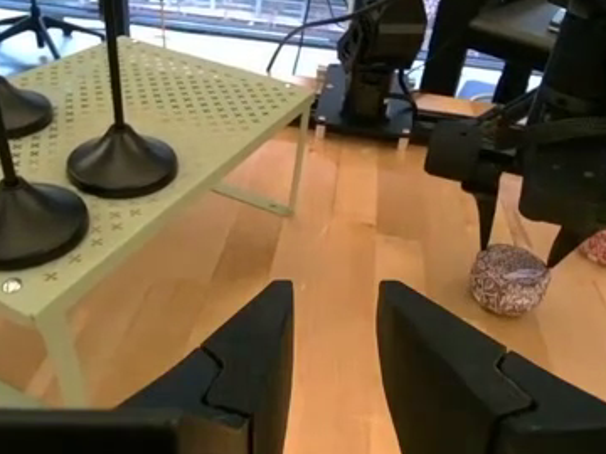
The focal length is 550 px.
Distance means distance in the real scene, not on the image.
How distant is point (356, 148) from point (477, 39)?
0.478 metres

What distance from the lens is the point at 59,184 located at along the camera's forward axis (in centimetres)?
32.9

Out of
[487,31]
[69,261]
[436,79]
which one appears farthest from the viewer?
[436,79]

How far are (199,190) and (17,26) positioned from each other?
10.436ft

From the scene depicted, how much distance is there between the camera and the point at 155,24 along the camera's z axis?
325.1 cm

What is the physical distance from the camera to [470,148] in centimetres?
43.1

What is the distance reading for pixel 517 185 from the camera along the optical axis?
26.38 inches

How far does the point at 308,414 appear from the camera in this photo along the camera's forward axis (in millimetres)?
383

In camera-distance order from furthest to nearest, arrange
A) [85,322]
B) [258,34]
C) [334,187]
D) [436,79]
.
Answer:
[258,34], [436,79], [334,187], [85,322]

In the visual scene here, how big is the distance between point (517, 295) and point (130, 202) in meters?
0.329

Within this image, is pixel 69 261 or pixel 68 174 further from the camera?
pixel 68 174

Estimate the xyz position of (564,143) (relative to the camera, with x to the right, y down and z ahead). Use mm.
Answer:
(184, -59, 387)

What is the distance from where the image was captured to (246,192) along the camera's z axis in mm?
589

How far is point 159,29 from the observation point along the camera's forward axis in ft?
10.589

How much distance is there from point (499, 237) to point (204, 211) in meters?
0.308

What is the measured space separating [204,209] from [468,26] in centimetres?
70.8

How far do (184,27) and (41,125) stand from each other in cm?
326.8

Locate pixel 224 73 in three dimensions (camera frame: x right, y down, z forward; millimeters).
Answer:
(-73, -142, 495)

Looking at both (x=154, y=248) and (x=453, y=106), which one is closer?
(x=154, y=248)

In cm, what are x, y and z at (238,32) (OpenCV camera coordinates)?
(-41.3, -122.8, 338.5)

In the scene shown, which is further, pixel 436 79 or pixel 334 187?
pixel 436 79

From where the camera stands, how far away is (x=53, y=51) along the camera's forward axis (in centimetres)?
287.3

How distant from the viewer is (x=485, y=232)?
1.572 ft
